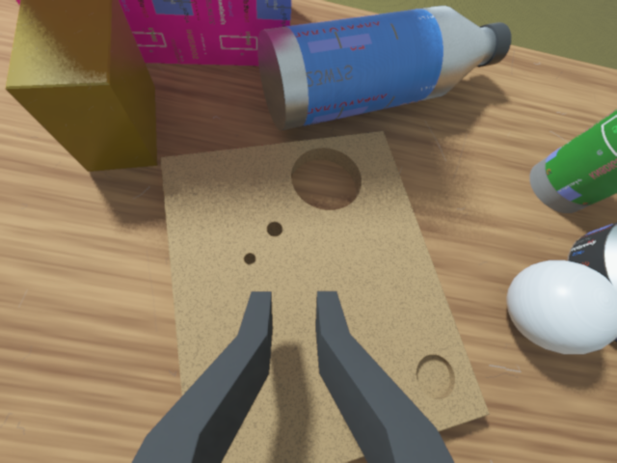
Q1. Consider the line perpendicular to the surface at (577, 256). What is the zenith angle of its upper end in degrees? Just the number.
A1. 90

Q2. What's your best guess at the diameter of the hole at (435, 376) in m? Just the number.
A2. 0.023

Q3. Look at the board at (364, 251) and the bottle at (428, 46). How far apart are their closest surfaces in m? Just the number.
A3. 0.009

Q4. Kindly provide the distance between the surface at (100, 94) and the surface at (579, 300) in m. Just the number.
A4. 0.260

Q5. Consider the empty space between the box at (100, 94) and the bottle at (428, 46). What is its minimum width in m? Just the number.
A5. 0.077

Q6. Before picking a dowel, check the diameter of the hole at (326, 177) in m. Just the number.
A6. 0.048

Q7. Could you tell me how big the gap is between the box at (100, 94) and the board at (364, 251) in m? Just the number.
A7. 0.007

